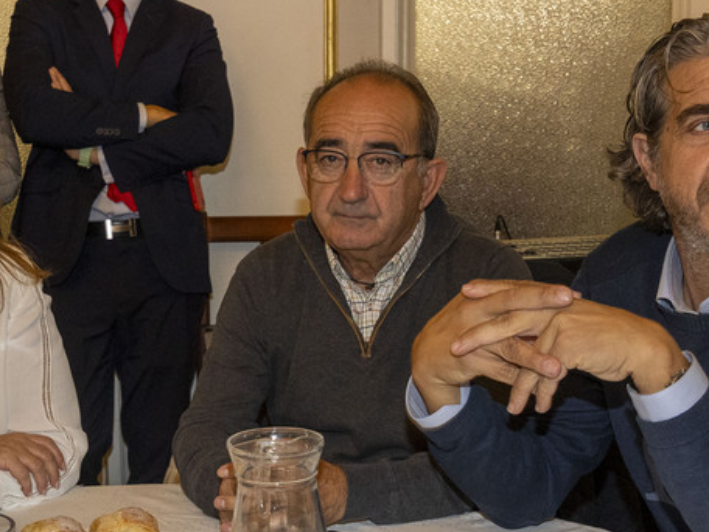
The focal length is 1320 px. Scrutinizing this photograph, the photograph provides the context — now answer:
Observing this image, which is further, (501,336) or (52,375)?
(52,375)

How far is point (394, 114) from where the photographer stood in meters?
2.46

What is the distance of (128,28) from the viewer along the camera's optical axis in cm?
392

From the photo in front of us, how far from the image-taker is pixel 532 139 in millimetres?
4837

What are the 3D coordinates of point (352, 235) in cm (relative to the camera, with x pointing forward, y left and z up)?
(242, 1, 5)

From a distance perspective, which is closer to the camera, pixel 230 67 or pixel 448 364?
pixel 448 364

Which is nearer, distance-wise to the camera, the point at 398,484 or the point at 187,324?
the point at 398,484

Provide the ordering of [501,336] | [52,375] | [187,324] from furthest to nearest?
[187,324] → [52,375] → [501,336]

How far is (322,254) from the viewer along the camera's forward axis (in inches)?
97.6

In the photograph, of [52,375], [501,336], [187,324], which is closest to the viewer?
[501,336]

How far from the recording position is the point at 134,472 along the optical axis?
151 inches

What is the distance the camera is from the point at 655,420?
153 cm

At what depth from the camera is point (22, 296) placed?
226cm

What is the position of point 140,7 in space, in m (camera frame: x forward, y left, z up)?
(3.93, 0.63, 0.76)

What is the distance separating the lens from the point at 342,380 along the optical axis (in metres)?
2.33

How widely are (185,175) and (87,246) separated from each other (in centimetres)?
36

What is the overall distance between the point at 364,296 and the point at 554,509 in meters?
0.73

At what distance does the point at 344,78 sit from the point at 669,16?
2.70 m

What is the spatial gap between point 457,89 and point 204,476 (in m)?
3.05

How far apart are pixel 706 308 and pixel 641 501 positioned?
79 cm

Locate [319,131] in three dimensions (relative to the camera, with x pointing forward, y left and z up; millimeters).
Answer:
(2504, 68, 251)

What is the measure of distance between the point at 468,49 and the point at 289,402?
8.58ft

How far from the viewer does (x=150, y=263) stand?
380 centimetres
